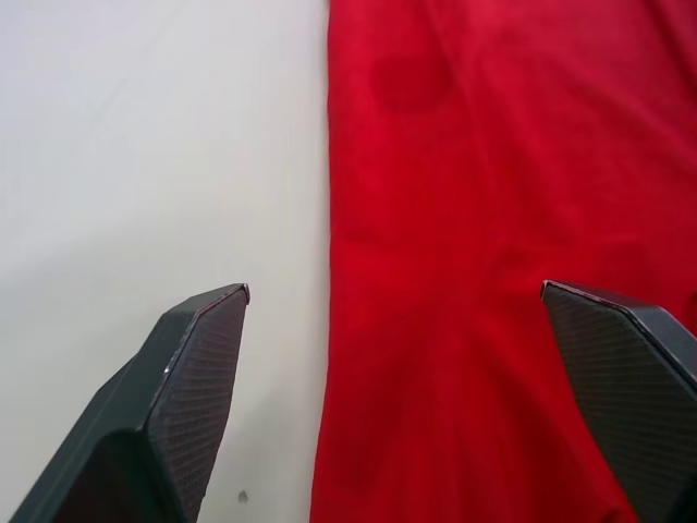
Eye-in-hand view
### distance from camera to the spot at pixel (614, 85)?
approximately 21 cm

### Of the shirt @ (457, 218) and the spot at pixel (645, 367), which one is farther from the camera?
the shirt @ (457, 218)

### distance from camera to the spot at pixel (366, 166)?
approximately 18 cm

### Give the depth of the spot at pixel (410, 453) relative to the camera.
approximately 12 cm

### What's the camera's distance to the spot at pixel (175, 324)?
approximately 7 cm

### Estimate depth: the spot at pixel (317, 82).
approximately 23 cm

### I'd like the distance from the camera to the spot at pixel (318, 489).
approximately 12 cm

